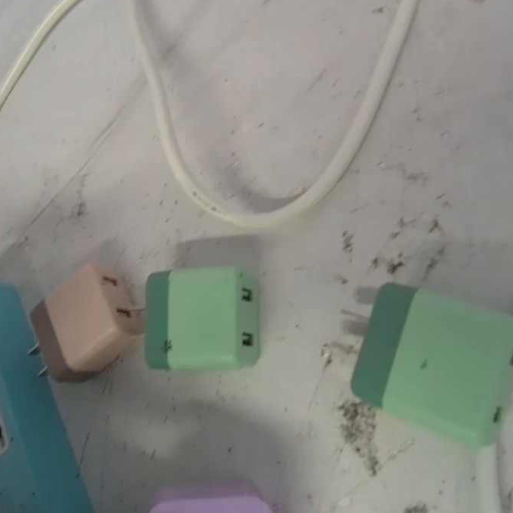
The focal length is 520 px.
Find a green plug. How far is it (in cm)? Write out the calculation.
Pixel: (442, 349)
Opposite edges: (420, 424), (457, 301)
Size in the image = √((457 − 420)² + (424 − 301)²) = 128 px
True size ≈ 4.0 cm
Distance from the camera = focal length × true size ÷ size in the image = 520 × 4.0 ÷ 128 = 16.2 cm
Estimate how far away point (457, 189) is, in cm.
20.2
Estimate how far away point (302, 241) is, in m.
0.23
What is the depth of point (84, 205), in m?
0.29
